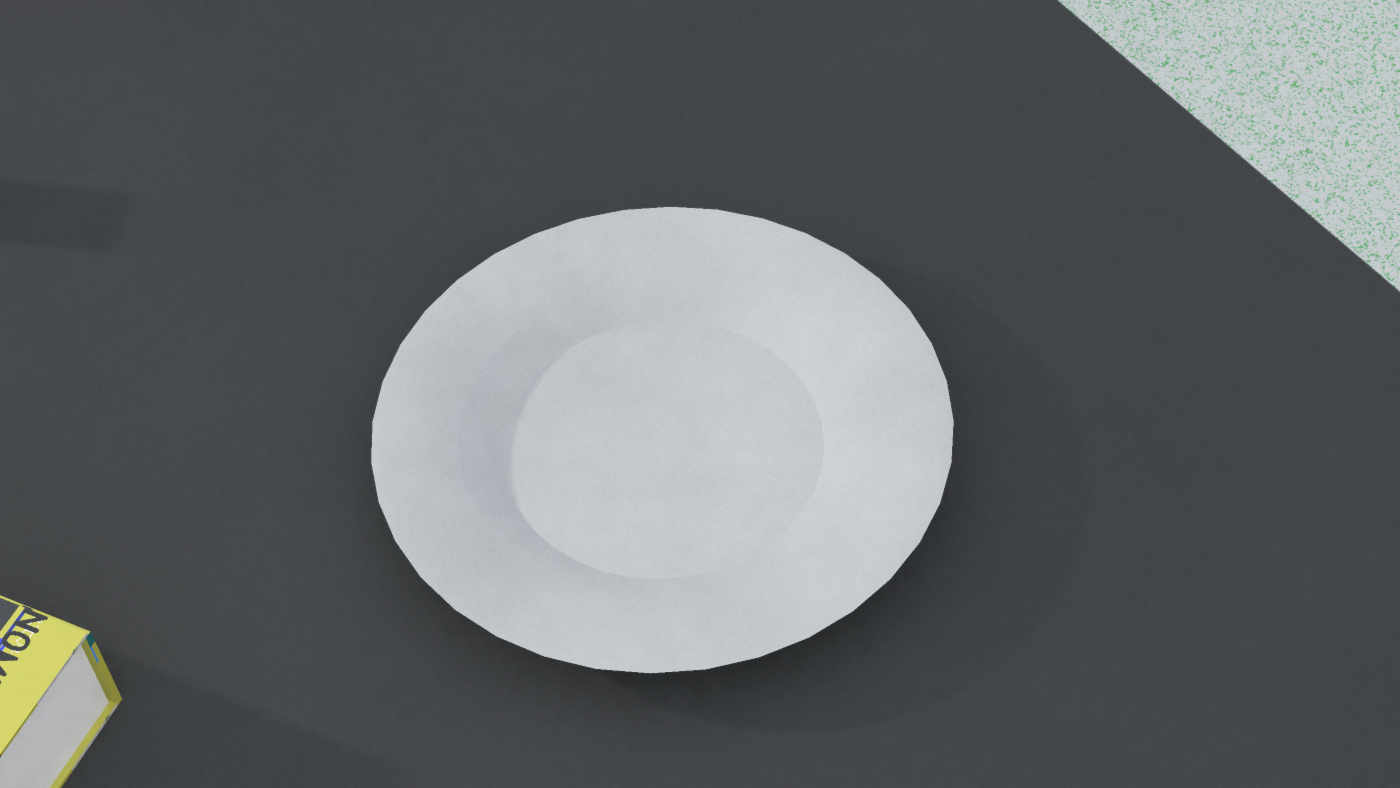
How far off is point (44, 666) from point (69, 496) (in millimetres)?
80

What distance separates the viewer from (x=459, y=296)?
60.1 centimetres

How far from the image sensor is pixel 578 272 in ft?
1.995

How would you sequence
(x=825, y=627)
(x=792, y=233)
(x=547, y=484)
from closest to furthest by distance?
1. (x=825, y=627)
2. (x=547, y=484)
3. (x=792, y=233)

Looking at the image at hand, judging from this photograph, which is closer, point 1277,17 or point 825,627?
point 825,627

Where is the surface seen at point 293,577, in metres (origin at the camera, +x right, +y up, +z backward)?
(-0.104, -0.047, -0.562)

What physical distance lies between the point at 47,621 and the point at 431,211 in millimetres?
178

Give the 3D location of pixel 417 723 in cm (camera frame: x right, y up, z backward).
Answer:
(-6.9, -8.0, -53.5)

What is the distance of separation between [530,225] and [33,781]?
0.694 feet

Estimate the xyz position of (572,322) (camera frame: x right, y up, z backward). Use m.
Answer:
(-0.035, 0.020, -0.603)

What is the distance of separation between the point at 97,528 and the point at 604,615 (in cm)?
13.9

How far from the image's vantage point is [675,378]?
0.593 m

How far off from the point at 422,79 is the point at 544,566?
19.0 cm

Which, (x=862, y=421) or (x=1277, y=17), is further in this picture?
(x=1277, y=17)

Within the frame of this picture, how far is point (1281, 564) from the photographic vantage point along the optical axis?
55.5 centimetres

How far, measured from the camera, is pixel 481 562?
0.549 m

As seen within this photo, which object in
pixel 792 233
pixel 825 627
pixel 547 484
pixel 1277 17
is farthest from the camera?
pixel 1277 17

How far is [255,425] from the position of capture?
59.3 centimetres

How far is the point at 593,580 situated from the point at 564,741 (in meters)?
0.043

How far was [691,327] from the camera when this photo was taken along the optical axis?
0.604 metres

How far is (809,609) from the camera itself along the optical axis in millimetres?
536

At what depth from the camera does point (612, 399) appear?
59.0 cm

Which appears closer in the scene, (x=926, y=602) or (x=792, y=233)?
(x=926, y=602)
